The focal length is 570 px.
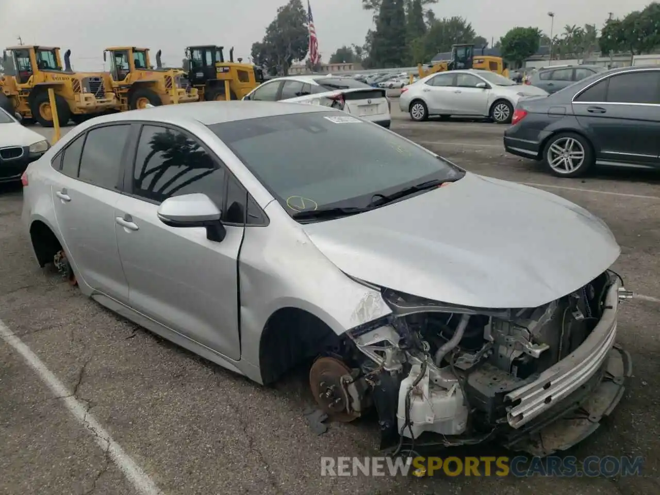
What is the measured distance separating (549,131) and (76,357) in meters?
6.96

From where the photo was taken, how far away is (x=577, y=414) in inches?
100

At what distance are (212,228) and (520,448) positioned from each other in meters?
1.79

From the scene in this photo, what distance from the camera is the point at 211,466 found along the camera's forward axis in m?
2.69

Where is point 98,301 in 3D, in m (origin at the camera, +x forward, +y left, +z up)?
(4.18, 1.71, -0.40)

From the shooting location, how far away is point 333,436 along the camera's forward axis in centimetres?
283

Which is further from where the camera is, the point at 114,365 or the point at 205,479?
the point at 114,365

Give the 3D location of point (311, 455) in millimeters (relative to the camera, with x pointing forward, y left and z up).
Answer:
(2725, 91, -1000)

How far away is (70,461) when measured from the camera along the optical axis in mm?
2787

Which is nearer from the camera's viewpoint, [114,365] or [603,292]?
[603,292]

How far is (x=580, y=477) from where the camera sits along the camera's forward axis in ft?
8.27

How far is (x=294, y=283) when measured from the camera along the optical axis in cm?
260

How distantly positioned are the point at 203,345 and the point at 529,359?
1807 mm

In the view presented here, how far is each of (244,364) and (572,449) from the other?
168 centimetres

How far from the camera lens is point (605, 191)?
24.0 ft

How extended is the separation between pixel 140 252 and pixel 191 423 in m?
1.10

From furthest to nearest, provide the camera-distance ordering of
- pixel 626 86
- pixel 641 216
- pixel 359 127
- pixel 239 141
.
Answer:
pixel 626 86 > pixel 641 216 > pixel 359 127 > pixel 239 141

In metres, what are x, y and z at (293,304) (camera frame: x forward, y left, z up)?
(2.61, 0.17, -0.26)

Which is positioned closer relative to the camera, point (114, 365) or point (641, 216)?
point (114, 365)

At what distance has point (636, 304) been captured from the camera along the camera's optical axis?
4082 millimetres

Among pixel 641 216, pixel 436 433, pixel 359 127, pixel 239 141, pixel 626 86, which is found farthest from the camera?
pixel 626 86

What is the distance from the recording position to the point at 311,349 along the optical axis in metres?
3.06

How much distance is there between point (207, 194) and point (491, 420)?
1.85m
